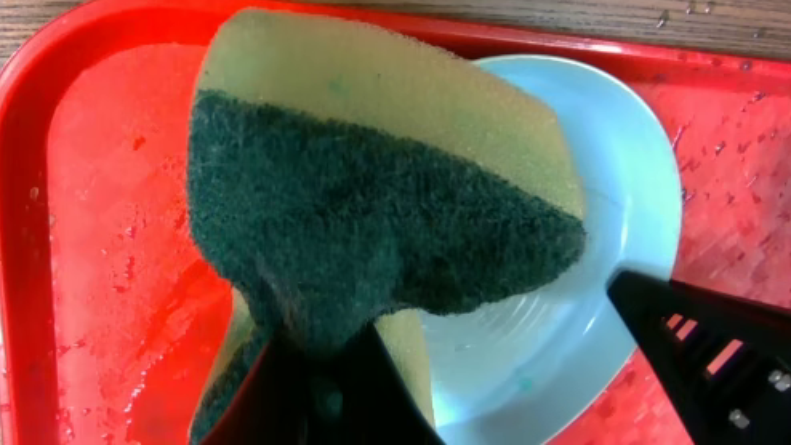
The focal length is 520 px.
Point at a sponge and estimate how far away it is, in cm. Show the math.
Location: (385, 191)
Endpoints: (191, 225), (582, 217)
Apparent size = √((582 − 191)² + (225 − 217)²) = 391 px
True size ≈ 6.5 cm
Depth = focal length × true size / apparent size = 520 × 6.5 / 391 = 8.6 cm
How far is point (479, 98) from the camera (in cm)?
9.0
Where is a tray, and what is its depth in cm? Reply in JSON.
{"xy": [108, 295], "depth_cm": 16.8}
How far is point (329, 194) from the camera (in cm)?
7.9
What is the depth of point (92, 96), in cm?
14.7
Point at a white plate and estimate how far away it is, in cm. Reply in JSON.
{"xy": [527, 356], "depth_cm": 23.7}
